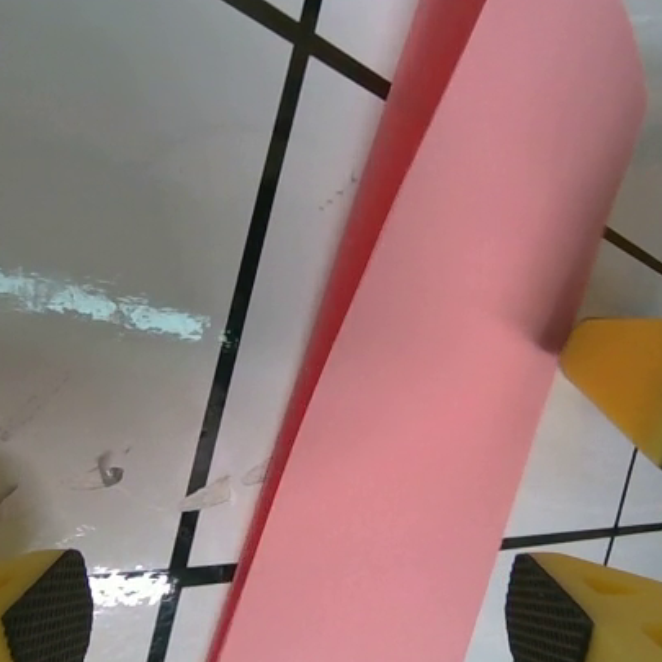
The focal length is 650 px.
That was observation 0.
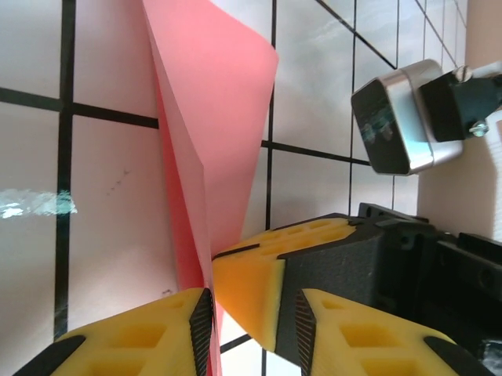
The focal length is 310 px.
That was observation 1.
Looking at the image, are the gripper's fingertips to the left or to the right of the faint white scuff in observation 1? Right.
